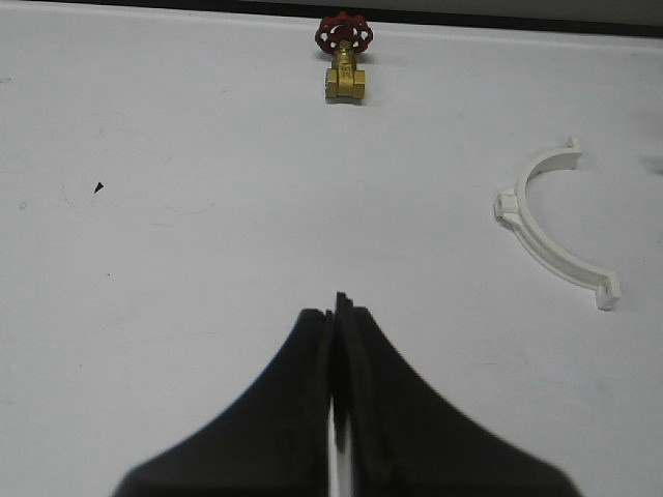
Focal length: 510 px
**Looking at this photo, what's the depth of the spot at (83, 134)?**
40.8 cm

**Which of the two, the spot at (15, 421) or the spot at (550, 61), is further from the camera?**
The spot at (550, 61)

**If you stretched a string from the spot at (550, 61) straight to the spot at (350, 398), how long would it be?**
51.2 cm

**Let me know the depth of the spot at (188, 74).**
45.9 cm

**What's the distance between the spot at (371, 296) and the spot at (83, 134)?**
26.3 cm

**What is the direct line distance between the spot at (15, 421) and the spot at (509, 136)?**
41.4 cm

